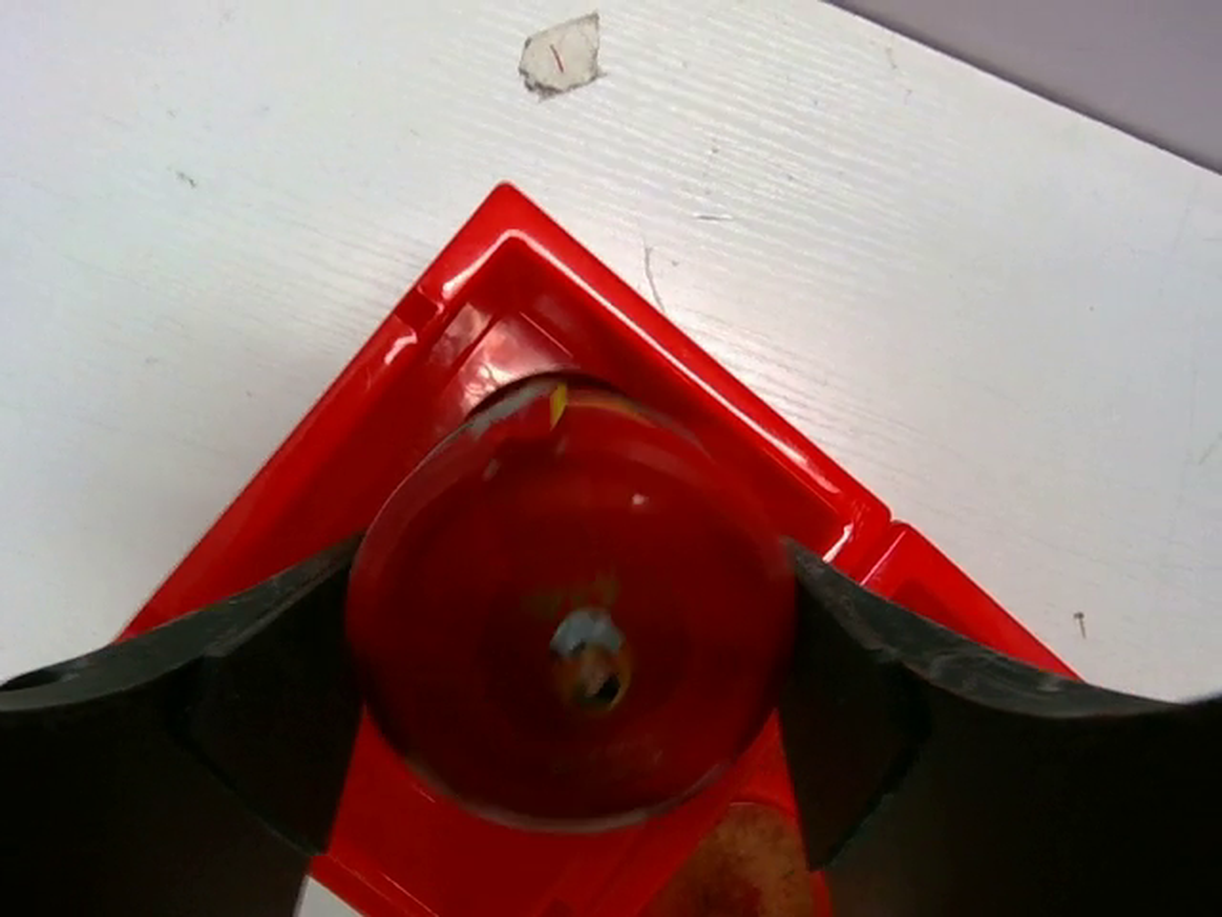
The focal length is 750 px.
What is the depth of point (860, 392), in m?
0.253
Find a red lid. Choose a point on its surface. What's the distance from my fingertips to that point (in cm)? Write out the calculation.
Where the fingertips would meet: at (569, 550), depth ≈ 14.9 cm
Red lid: at (569, 600), depth ≈ 9.8 cm
Forward = object depth − fingertip depth = 9.8 − 14.9 = -5.1 cm
Right of the fingertips ≈ 0.2 cm
Down from the fingertips ≈ 0.1 cm
Straight-line distance = √(forward² + right² + down²) = √((-5.1)² + 0.2² + 0.1²) = 5.1 cm
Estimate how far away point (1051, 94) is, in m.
0.253
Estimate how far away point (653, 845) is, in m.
0.174
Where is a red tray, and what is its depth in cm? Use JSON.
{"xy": [516, 300], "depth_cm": 17.5}
